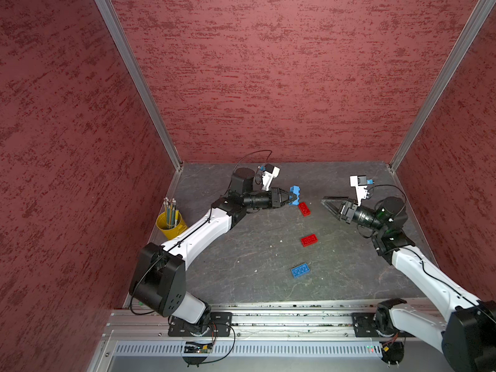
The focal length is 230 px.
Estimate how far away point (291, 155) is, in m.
1.22
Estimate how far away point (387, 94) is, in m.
0.95
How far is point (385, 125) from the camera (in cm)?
108.0
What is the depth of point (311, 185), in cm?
116.4
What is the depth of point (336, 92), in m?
0.94
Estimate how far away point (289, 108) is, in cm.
99.7
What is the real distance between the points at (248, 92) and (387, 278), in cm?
92.2
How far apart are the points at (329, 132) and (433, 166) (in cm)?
46.9
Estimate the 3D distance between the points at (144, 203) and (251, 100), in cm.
63.4
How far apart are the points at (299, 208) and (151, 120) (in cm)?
78.3
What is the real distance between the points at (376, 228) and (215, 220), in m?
0.45
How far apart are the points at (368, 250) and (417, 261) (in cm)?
40.8
